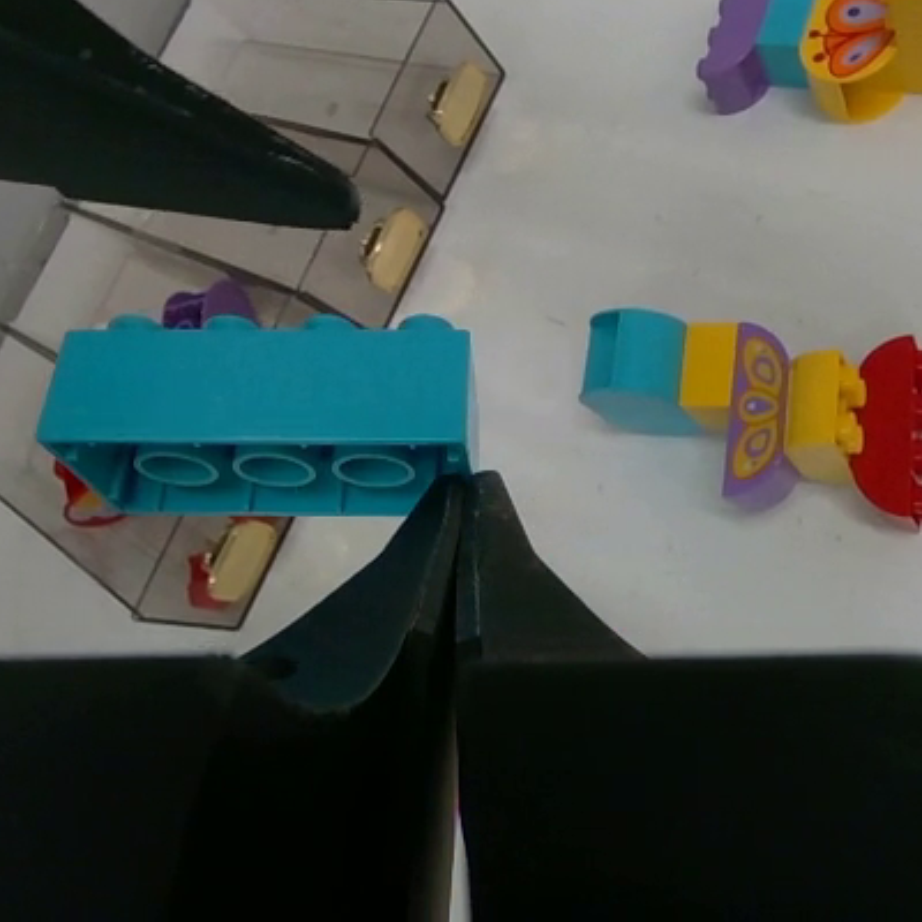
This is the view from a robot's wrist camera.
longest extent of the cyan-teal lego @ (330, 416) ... 0.06 meters.
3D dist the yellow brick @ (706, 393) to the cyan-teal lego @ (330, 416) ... 0.21 meters.
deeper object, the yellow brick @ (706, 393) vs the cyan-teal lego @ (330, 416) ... The yellow brick.
